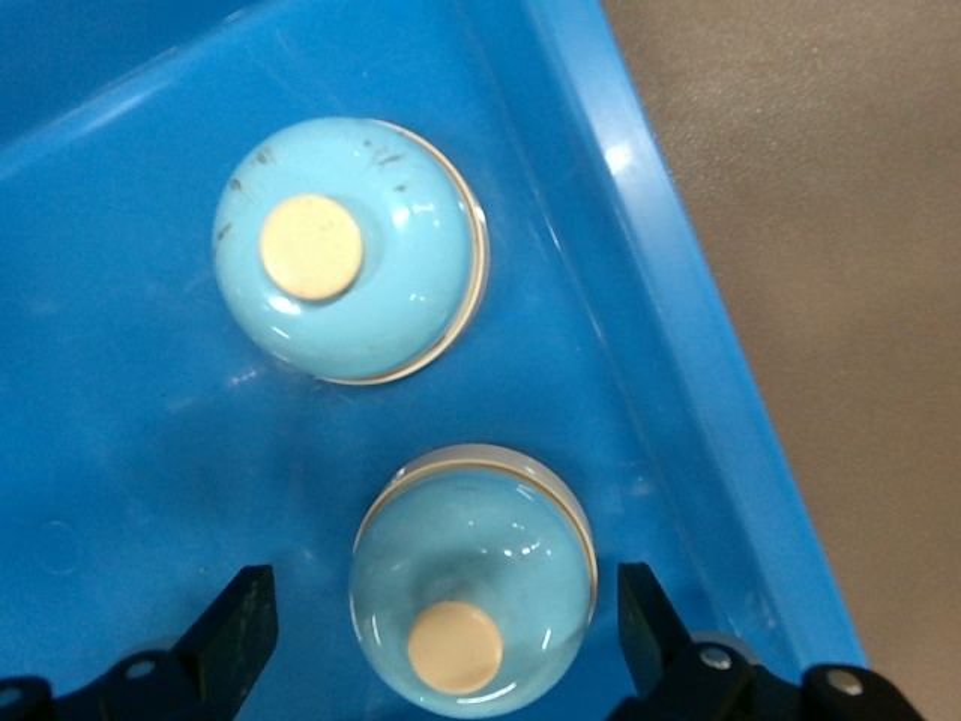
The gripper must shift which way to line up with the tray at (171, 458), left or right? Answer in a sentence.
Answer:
In this image, the tray at (171, 458) sits on the gripper's left.
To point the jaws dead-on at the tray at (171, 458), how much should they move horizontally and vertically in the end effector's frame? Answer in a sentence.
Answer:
The sideways and vertical offset from the gripper's axis to the tray at (171, 458) is 3.1 inches left and 1.2 inches up.
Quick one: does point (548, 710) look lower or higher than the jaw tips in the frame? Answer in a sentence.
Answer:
Point (548, 710) is lower in the frame.
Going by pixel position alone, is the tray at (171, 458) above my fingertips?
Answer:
Yes.
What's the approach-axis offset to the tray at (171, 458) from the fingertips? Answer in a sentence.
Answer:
Only counting the approach direction, the tray at (171, 458) is forward of the fingertip plane by 0.3 inches.
